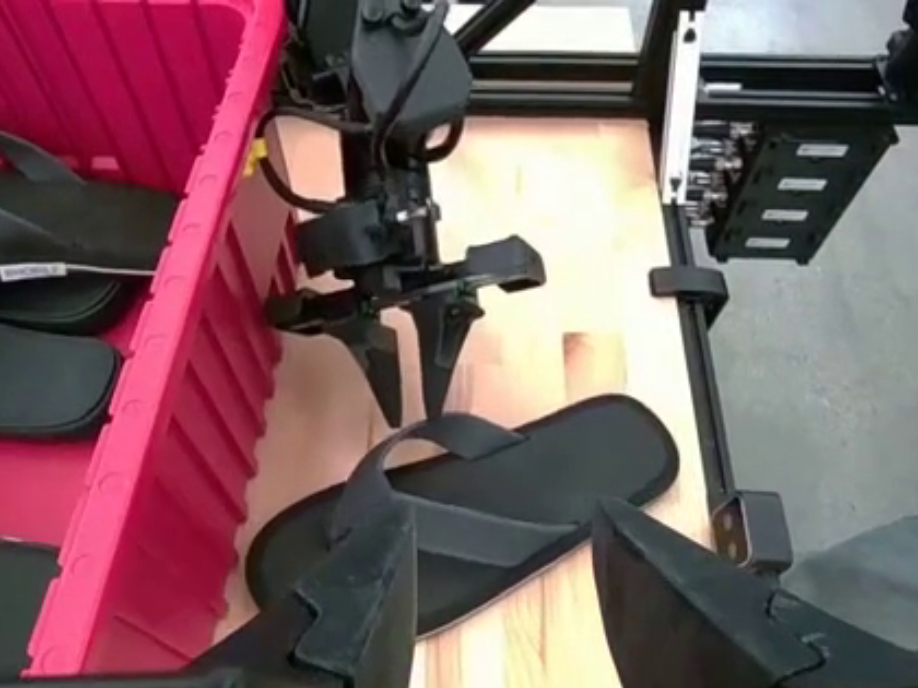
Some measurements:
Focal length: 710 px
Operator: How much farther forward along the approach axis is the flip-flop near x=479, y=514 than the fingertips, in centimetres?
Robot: Around 28.8 centimetres
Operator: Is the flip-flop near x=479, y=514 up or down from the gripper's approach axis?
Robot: Down
